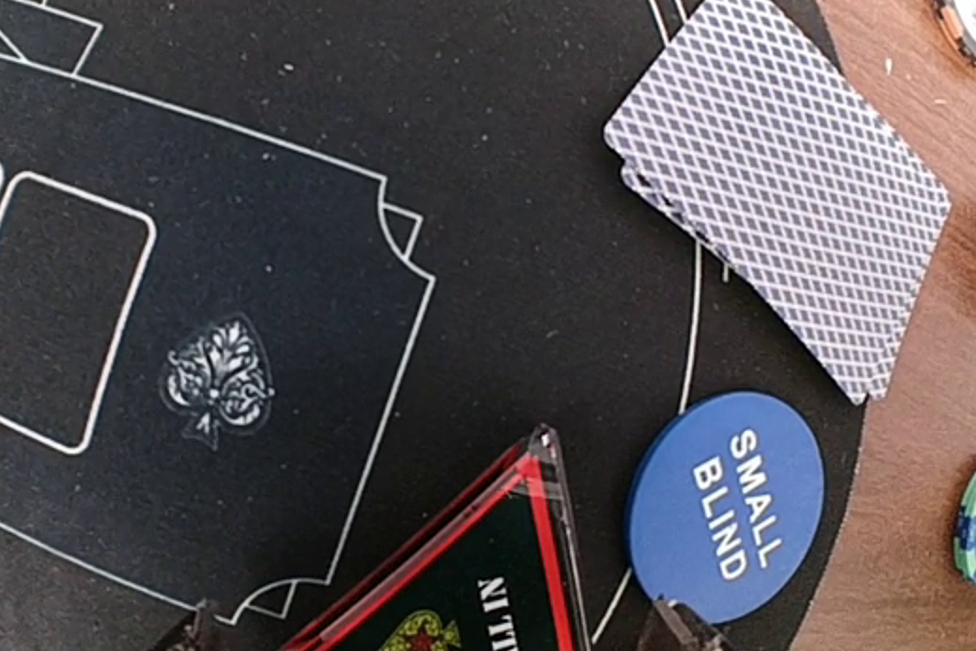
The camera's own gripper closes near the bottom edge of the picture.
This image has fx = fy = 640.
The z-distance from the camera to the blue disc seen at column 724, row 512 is 4 inches.
